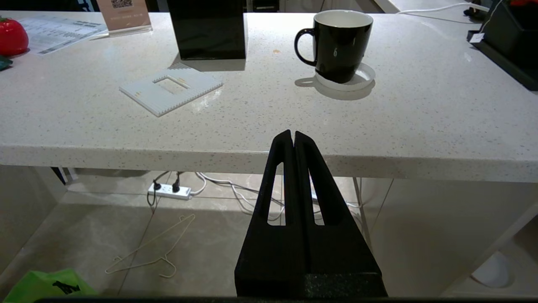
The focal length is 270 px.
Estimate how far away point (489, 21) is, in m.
0.549
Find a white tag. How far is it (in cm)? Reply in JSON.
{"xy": [477, 37], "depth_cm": 57.5}
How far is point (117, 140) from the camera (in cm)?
36.7
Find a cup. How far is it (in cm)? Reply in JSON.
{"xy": [341, 30], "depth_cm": 40.5}
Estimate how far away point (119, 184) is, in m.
1.444
